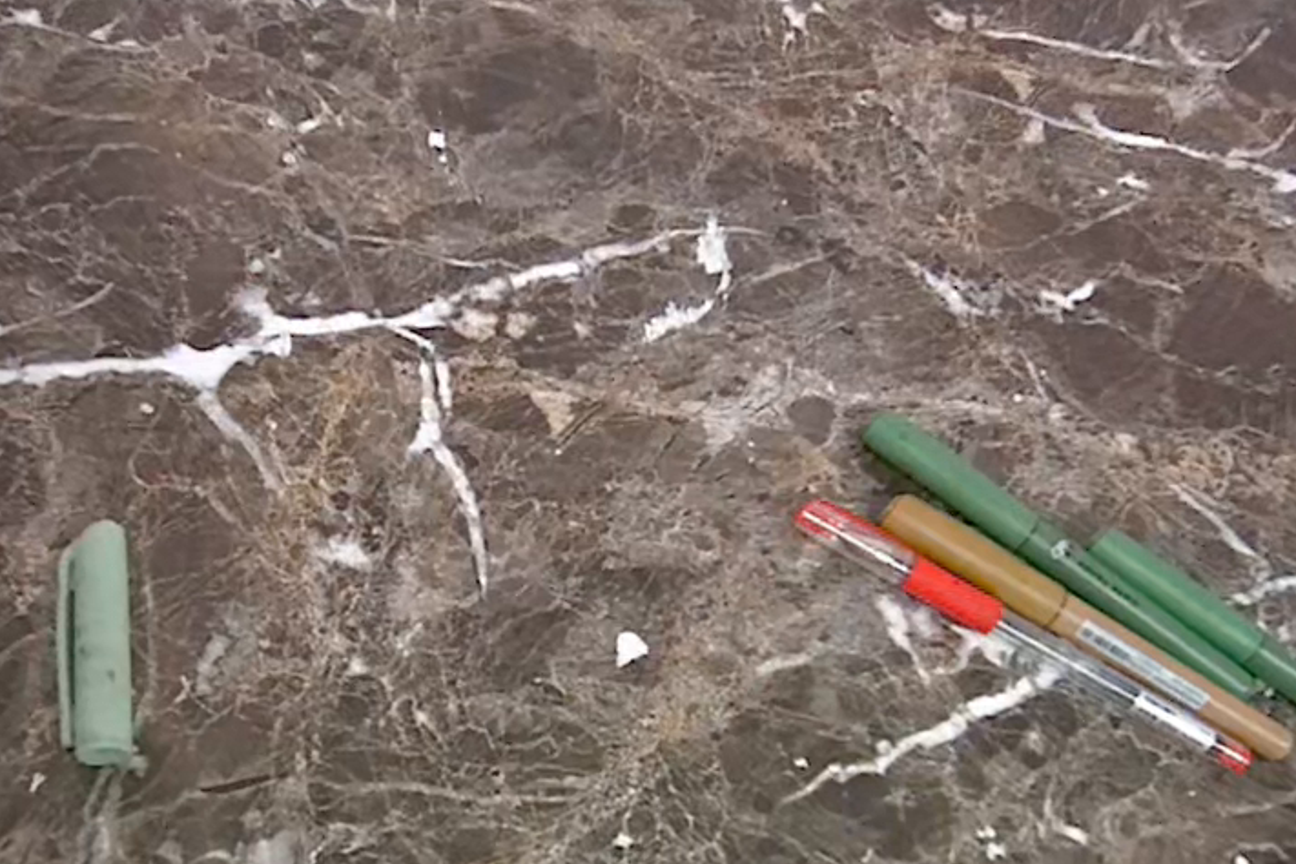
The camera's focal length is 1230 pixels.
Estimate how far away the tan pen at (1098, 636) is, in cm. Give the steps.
True span ~ 13.9 cm
Edges: (888, 505), (1288, 754)
Apparent span = sqrt((1288 - 888)**2 + (754 - 505)**2) = 471 px
Depth = focal length * true span / apparent span = 1230 * 13.9 / 471 = 36.3 cm
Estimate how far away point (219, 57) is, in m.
0.397
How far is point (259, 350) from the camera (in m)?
0.356
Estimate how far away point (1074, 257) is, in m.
0.444
